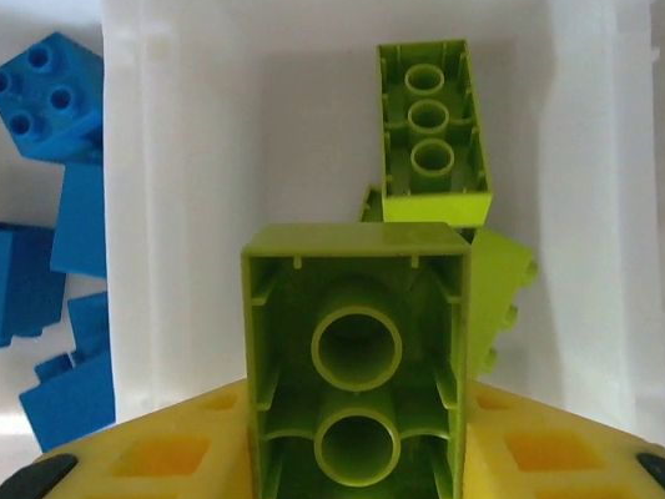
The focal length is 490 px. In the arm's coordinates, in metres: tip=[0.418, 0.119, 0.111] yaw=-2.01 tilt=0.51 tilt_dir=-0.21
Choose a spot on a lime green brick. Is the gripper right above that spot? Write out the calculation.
Lime green brick: at (354, 351)
Spot straight below the gripper: (355, 404)
Offset right in the image ≈ 0.002 m
Offset up in the image ≈ 0.013 m
Image right, in the arm's axes = (cos(yaw), sin(yaw)) = (cos(-2.01), sin(-2.01)) = (-0.425, -0.905)
Image up, in the arm's axes = (-sin(yaw), cos(yaw)) = (0.905, -0.425)
Move = offset right * image right + offset up * image up = 0.002 * (-0.425, -0.905) + 0.013 * (0.905, -0.425) = (0.011, -0.007) m
Target = tip + move = (0.418, 0.119) + (0.011, -0.007) = (0.429, 0.112) m
Length of the move = sqrt(0.011^2 + (-0.007)^2) = 0.013 m
Lined up (within 0.02 m)? 0.013 < 0.02, so yes
